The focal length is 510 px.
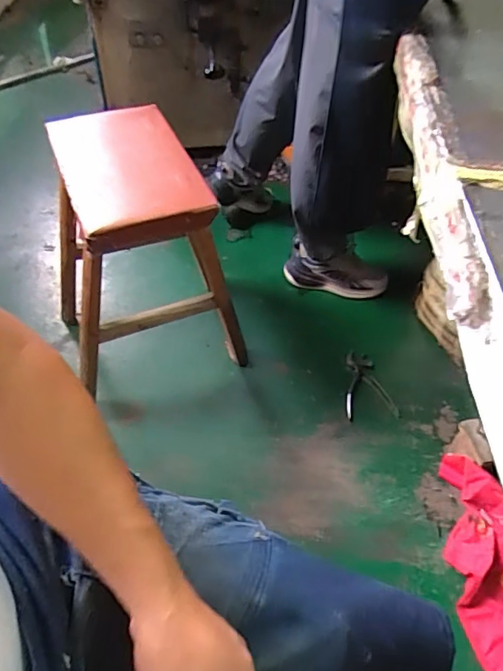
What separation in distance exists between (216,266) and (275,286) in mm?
343

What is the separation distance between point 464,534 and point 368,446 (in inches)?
9.21

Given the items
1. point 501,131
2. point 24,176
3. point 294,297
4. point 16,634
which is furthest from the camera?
point 24,176

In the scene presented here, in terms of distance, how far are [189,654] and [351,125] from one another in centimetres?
93.8

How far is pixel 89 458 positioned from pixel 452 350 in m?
1.019

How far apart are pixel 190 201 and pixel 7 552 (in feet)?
1.889

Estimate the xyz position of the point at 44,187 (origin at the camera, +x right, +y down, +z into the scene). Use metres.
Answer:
(-0.663, -0.473, 1.625)

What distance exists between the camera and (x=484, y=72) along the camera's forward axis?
72.8cm

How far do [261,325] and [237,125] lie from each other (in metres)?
0.524

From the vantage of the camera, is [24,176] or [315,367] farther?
[24,176]

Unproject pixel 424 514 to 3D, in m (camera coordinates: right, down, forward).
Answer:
(0.333, 0.346, 1.003)

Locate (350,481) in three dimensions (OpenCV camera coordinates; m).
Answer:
(0.198, 0.292, 1.036)

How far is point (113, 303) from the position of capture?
1.398 m

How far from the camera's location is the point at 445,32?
2.712ft

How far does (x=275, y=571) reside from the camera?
473 mm

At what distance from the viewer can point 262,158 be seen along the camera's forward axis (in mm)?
1437

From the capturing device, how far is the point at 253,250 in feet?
4.696

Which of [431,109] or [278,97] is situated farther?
[278,97]

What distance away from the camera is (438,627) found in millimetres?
511

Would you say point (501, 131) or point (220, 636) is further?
point (501, 131)

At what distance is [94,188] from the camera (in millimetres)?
874

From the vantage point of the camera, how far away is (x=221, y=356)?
1225mm

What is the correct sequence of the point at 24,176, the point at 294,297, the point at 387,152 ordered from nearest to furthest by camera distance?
the point at 387,152
the point at 294,297
the point at 24,176
